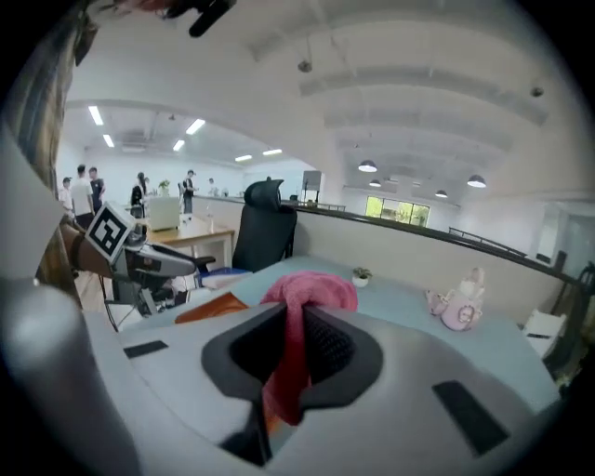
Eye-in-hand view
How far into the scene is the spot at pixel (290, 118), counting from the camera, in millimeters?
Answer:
About 2748 mm.
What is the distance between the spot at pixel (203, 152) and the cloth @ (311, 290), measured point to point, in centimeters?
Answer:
Best guess: 612.8 cm.
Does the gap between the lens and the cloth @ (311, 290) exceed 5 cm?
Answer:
yes
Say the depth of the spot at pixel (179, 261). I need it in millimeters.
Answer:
197 mm, roughly.
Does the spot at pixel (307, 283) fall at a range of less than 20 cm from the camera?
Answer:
yes
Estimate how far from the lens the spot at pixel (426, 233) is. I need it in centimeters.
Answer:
That's 46.4 cm.
